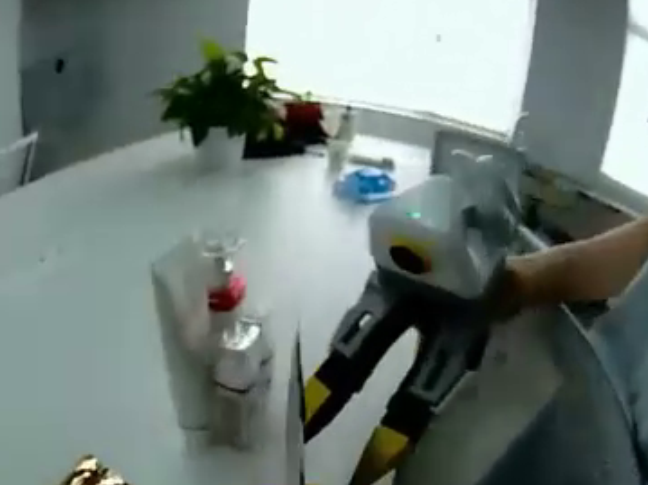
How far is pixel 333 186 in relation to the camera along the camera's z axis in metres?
1.013

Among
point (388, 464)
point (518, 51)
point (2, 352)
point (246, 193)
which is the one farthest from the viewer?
point (518, 51)

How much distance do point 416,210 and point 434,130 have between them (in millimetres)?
2244

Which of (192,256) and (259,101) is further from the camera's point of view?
(259,101)

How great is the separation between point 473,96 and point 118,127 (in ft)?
7.932

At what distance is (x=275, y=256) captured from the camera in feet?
1.981

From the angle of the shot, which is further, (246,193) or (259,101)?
(259,101)

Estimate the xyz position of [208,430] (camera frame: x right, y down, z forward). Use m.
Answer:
(-0.091, 0.147, 0.267)

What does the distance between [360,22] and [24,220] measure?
84.70 inches

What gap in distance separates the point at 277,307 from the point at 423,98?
212.5 cm

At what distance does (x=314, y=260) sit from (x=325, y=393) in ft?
1.288

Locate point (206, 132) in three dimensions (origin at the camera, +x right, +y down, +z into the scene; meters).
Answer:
(-0.300, -0.303, 0.959)

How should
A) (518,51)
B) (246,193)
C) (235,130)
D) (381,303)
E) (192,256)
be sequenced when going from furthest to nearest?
(518,51) > (235,130) > (246,193) > (381,303) > (192,256)

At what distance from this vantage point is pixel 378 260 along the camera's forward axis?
0.771 feet

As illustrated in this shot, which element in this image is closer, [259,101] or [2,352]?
[2,352]

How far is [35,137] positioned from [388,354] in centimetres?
141.8

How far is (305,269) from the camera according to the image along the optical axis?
0.581 m

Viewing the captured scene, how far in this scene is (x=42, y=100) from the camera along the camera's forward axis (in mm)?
2320

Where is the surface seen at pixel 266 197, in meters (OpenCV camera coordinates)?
(-0.130, -0.106, 0.872)

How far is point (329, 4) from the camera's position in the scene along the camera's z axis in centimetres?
209.9

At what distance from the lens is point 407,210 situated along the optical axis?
0.200 meters

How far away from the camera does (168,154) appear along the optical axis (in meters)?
1.240

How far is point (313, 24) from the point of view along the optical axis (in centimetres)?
216.4
